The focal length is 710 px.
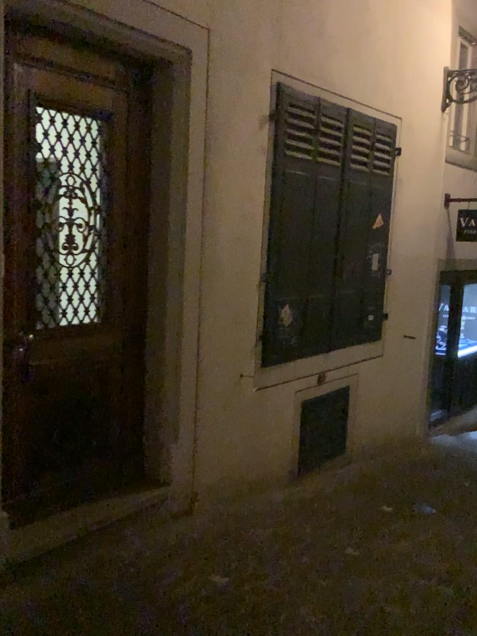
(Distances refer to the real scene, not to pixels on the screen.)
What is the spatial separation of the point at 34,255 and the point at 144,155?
39.3 inches

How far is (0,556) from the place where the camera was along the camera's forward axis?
3400 millimetres

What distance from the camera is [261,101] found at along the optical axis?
4903mm

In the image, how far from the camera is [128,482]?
173 inches

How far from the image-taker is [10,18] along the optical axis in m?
3.18

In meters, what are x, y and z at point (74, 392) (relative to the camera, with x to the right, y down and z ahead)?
(-0.93, 0.42, 4.04)

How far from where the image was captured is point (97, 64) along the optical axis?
390cm

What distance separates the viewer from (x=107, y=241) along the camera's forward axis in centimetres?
416

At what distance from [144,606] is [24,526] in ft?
2.79

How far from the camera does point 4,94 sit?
3.14m

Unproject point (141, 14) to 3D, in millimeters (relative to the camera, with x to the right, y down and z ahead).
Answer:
(-513, -1603, 3784)

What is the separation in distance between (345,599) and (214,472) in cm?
149

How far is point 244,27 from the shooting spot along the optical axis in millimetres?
4660

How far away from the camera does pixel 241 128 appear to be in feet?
15.6

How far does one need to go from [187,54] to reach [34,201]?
135cm

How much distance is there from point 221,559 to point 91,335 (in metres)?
1.47

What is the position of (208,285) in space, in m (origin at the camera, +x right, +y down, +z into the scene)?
(-0.20, -0.21, 4.60)
